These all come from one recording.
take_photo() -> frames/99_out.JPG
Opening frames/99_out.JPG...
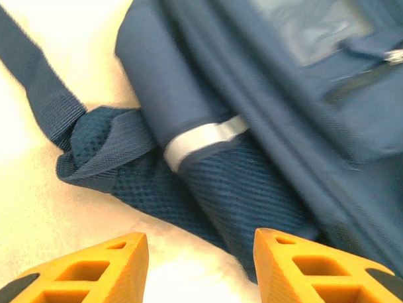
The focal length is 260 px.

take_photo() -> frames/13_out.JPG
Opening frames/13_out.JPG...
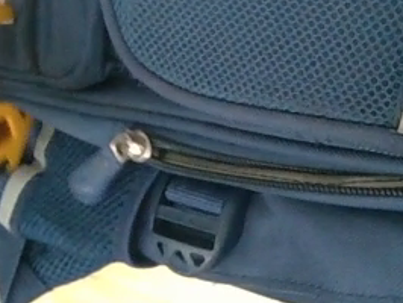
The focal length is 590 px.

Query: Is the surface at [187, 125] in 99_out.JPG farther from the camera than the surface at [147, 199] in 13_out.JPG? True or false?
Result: False.
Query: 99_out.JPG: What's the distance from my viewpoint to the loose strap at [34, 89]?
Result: 15.0 centimeters.
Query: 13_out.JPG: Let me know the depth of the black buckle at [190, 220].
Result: 21.0 centimeters.
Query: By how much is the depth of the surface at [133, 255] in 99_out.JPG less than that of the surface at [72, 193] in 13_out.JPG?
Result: 14.9 centimeters.
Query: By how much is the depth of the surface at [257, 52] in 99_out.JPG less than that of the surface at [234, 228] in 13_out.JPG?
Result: 7.9 centimeters.
